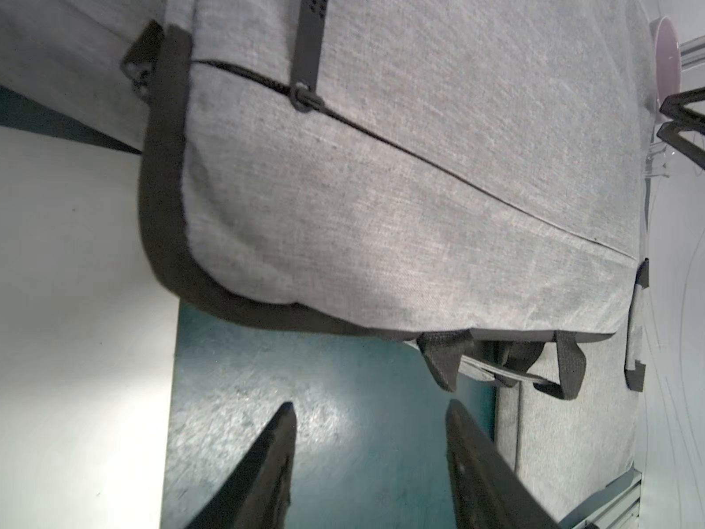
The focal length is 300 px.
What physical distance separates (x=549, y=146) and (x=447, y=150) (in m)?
0.093

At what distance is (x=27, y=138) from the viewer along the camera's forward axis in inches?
4.59

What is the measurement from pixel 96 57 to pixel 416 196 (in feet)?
0.353

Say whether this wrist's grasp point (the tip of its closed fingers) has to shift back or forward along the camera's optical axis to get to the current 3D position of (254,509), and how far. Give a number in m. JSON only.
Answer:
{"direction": "back", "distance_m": 0.031}

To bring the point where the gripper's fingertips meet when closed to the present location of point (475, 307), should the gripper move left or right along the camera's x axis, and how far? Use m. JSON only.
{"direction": "right", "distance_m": 0.054}

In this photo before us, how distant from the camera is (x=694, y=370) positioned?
0.489m

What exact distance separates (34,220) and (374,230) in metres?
0.126

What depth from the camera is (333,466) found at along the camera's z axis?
19.1cm

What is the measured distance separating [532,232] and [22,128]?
232 millimetres

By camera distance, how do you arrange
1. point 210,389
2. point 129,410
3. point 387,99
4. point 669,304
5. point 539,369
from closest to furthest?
point 387,99
point 129,410
point 210,389
point 539,369
point 669,304

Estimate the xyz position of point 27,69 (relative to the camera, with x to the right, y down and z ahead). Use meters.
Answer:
(-0.099, -0.056, 0.096)

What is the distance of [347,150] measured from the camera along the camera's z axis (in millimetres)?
99

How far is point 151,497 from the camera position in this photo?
14.1 cm

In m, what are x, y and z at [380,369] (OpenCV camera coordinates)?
(0.020, 0.068, 0.206)

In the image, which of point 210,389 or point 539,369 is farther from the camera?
point 539,369

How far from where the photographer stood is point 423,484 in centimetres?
23.0

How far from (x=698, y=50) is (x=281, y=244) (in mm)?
847

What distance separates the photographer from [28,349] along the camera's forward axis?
119mm

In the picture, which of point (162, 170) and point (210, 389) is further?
point (210, 389)

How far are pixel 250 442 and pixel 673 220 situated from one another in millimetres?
776

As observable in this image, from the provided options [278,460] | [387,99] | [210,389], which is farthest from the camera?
[210,389]

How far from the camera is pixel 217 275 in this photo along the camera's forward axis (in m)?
0.085

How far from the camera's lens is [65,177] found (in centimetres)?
12.1

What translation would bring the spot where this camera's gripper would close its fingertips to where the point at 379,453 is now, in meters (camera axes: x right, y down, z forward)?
(0.013, 0.075, 0.112)

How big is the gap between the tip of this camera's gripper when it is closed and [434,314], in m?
0.052

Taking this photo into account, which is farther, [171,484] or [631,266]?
[631,266]

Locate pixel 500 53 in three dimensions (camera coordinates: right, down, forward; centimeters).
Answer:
(7.3, -9.7, 13.8)
